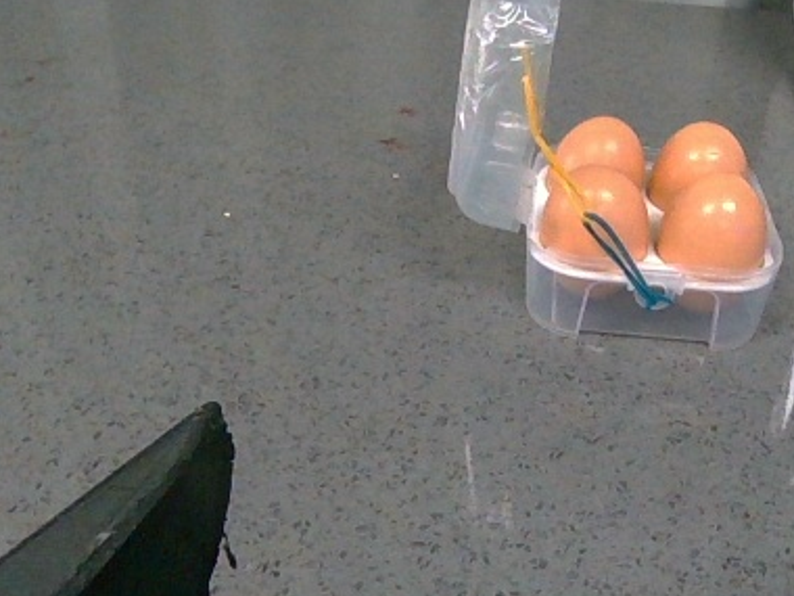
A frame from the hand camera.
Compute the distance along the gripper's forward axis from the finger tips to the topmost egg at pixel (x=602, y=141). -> 25.2 centimeters
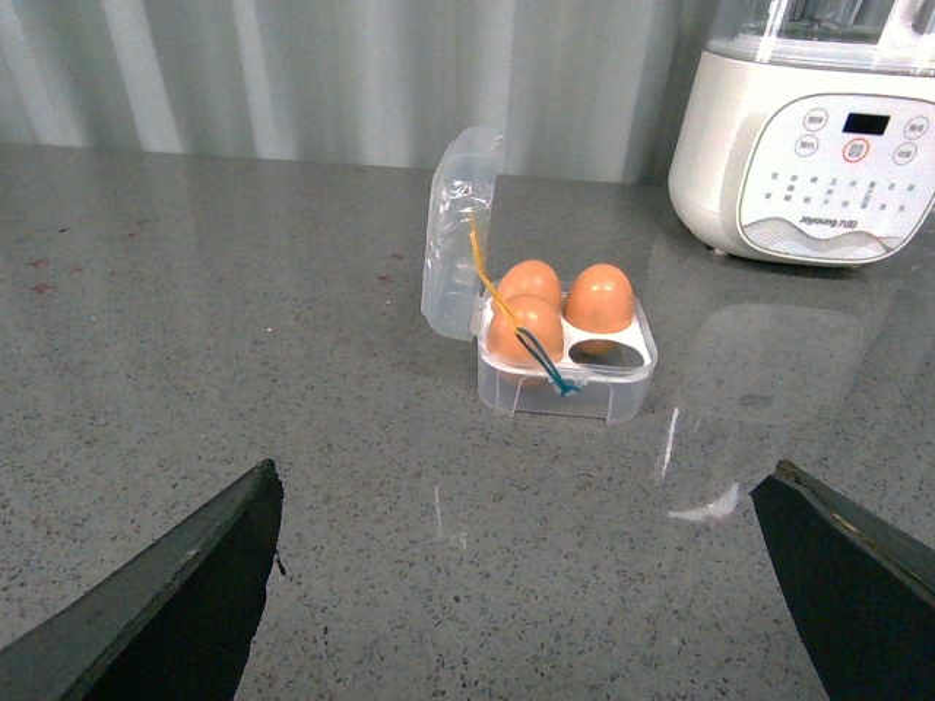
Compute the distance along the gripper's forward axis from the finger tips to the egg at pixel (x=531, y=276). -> 25.2 centimeters
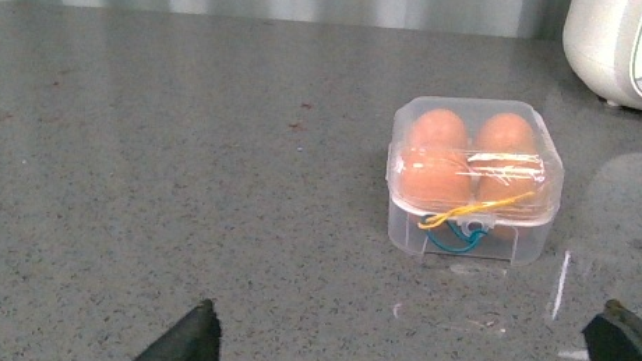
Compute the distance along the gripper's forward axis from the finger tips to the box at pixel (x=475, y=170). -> 20.7 centimeters
